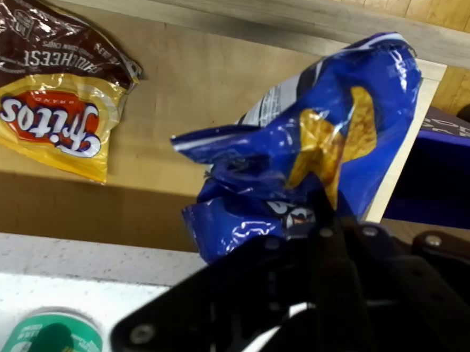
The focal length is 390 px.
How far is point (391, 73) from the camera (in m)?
0.14
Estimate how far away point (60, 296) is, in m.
0.24
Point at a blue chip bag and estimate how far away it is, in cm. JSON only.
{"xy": [317, 138], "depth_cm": 13.4}
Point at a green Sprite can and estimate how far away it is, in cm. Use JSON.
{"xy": [55, 338], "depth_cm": 22.6}
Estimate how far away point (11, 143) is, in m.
0.33
